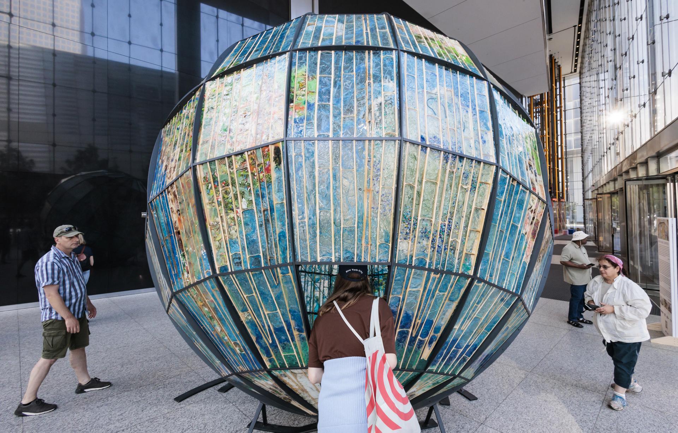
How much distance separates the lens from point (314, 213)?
1.58 metres

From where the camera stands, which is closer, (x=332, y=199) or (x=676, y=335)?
(x=332, y=199)

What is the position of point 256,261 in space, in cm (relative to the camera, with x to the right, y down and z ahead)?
(-37, 20, 167)

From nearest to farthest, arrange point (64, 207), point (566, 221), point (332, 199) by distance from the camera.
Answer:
1. point (332, 199)
2. point (64, 207)
3. point (566, 221)

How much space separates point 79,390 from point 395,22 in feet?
13.6

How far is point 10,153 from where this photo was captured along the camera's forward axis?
689cm

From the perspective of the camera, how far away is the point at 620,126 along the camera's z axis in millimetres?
12281

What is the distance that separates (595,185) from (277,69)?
23423 millimetres

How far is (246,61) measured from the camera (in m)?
1.89

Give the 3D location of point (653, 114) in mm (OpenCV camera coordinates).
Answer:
(6781, -2204, 8125)

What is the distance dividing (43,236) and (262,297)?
24.9ft

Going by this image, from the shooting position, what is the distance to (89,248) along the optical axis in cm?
645

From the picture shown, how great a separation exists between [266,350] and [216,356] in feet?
1.26

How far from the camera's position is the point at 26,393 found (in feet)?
10.4

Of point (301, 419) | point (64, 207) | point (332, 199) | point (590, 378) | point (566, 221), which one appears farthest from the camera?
point (566, 221)

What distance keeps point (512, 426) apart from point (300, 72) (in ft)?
9.80

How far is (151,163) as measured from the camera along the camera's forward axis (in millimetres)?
2514

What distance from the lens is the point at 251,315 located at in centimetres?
177

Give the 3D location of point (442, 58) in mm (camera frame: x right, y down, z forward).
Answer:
(512, -782, 1861)

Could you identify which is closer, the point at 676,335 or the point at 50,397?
the point at 50,397

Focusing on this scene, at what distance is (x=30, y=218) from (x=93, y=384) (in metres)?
5.12

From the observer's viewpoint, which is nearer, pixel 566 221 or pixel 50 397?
pixel 50 397

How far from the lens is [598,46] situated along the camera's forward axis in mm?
18141
